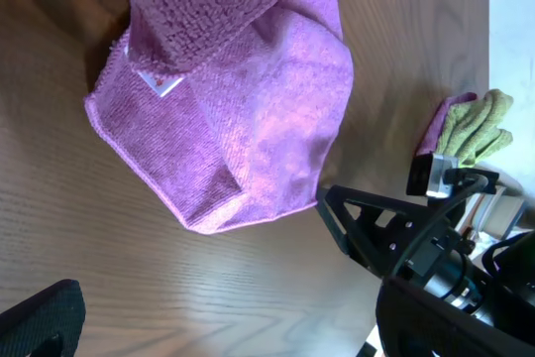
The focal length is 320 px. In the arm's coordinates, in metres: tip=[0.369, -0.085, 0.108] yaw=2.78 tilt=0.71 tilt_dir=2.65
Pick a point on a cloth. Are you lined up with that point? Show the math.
Cloth: at (232, 119)
Going straight down, the gripper lands at: (79, 151)
Offset right in the picture ≈ 0.069 m
Offset up in the picture ≈ 0.016 m
Picture right, in the arm's axes = (cos(yaw), sin(yaw)) = (cos(2.78), sin(2.78)) = (-0.935, 0.354)
Picture up, in the arm's axes = (-sin(yaw), cos(yaw)) = (-0.354, -0.935)
Move = offset right · picture right + offset up · picture up = 0.069 · (-0.935, 0.354) + 0.016 · (-0.354, -0.935) = (-0.070, 0.009) m
Goal = tip + move = (0.369, -0.085) + (-0.070, 0.009) = (0.299, -0.076) m
Length of the move = √((-0.070)² + 0.009²) = 0.071 m
Lined up (within 0.02 m)? 0.071 ≥ 0.02, so no
